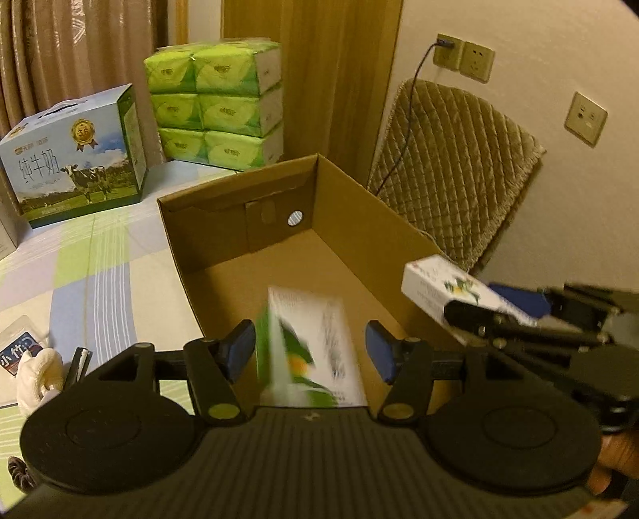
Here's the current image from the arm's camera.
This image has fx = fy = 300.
Could you estimate how far the spot at pixel (x=316, y=416) is from the camera? Tell me briefly.

Estimated at 6.0 cm.

In this image, is the spot at pixel (x=245, y=220) over 60 cm away from the camera? Reply YES or NO.

NO

I need the actual distance from the spot at pixel (x=255, y=212) to the spot at pixel (x=149, y=121), not the on-screen one. Tell me briefly.

46.1 cm

In this picture, how far from the camera is the spot at pixel (x=476, y=246)? Tell me briefly.

Maybe 63.9 cm.

what is the distance from camera to the spot at pixel (x=149, y=121) minus the distance to the spot at pixel (x=254, y=230)
Tell me briefly.

Just about 18.8 cm.

Given 20 cm, is the spot at pixel (x=255, y=212) nearer the camera than that? Reply YES or NO.

NO

